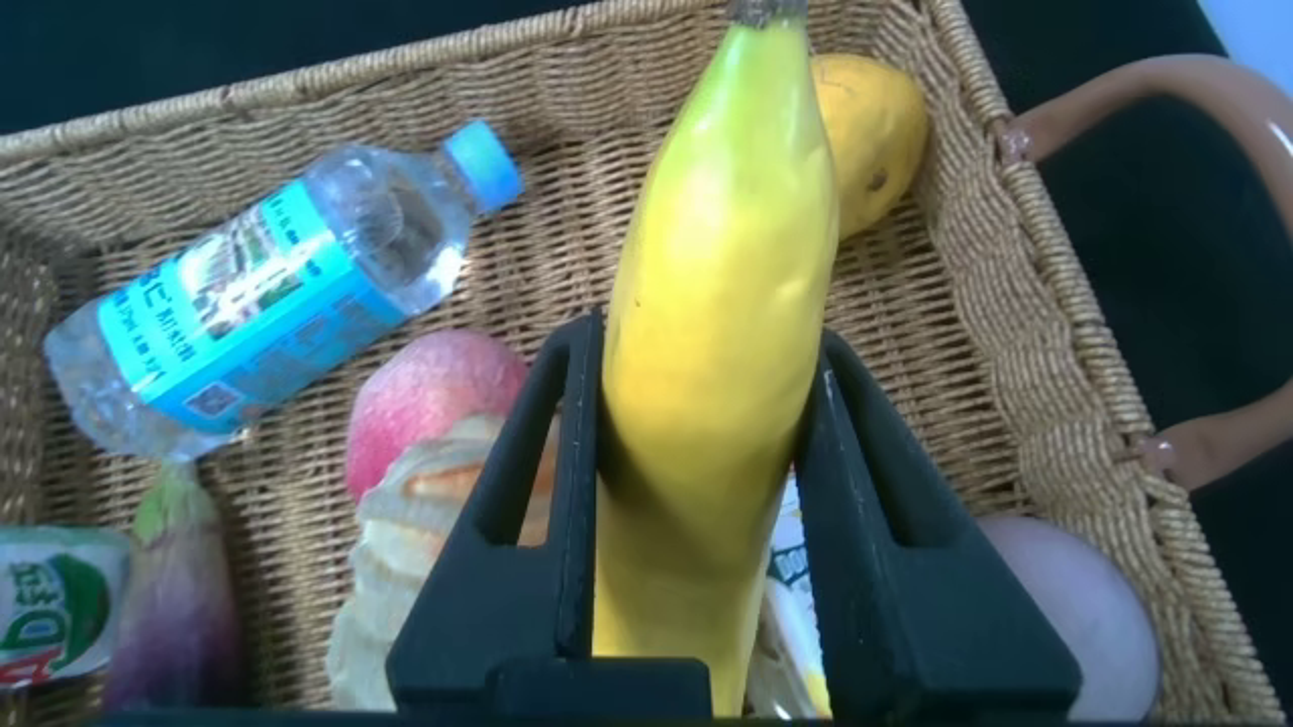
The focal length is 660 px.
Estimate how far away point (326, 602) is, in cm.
25.1
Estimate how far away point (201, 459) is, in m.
0.269
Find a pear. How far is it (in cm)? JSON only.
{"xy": [873, 126], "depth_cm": 22.3}
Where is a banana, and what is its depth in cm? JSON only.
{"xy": [718, 303], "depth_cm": 9.3}
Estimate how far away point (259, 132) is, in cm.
25.9
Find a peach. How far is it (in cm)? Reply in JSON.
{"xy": [435, 404], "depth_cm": 19.7}
